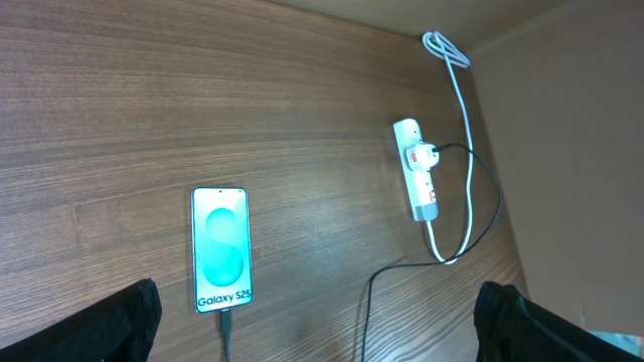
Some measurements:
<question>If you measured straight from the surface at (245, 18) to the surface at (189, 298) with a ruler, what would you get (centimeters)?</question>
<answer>~39.4 cm.</answer>
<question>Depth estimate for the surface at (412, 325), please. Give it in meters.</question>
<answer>~0.583 m.</answer>
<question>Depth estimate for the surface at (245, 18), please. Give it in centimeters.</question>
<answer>~48.3 cm.</answer>
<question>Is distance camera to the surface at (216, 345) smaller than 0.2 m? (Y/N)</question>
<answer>N.</answer>
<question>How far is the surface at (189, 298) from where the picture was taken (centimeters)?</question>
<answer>~36.8 cm.</answer>
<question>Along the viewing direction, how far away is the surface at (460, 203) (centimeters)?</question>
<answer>~75.2 cm.</answer>
